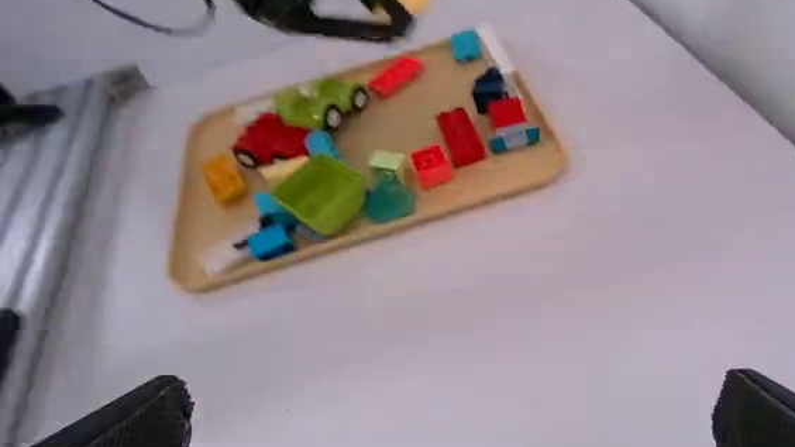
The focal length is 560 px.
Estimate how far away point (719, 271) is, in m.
0.413
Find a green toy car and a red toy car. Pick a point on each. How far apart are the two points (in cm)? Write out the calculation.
Green toy car: pixel (333, 96), depth ≈ 59.3 cm
Red toy car: pixel (268, 141), depth ≈ 57.1 cm
Difference across the image ≈ 8.0 cm
Depth difference = 59.3 - 57.1 = 2.2 cm
Straight-line distance = √(difference across the image² + depth difference²) = √(8.0² + 2.2²) = 8.3 cm
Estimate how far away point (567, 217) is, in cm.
47.3
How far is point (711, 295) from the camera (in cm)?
40.2
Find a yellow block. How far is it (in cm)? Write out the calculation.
Pixel: (223, 179)
Edges: (208, 187), (239, 171)
Apparent size = √((239 - 208)² + (187 - 171)²) = 35 px
Real size ≈ 3.5 cm
Depth = focal length · real size / apparent size = 560 · 3.5 / 35 = 56.0 cm
